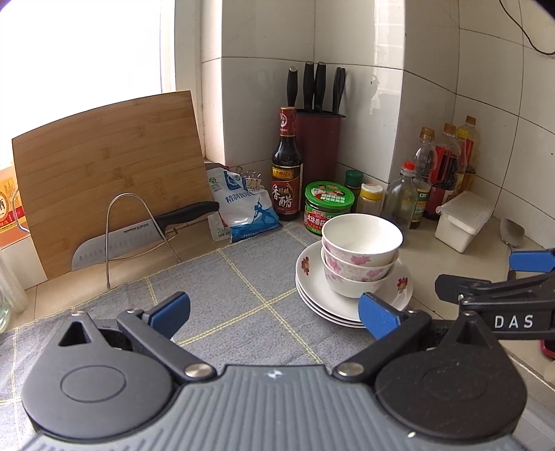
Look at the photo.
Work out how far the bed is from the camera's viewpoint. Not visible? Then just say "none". none
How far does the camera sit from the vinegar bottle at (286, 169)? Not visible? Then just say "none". 50.7 centimetres
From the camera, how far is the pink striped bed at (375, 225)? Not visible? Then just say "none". none
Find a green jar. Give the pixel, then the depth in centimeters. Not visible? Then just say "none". (330, 208), 48.7 centimetres
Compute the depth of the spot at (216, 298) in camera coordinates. 38.5 centimetres
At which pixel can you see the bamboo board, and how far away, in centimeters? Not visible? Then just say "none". (107, 173), 36.0 centimetres
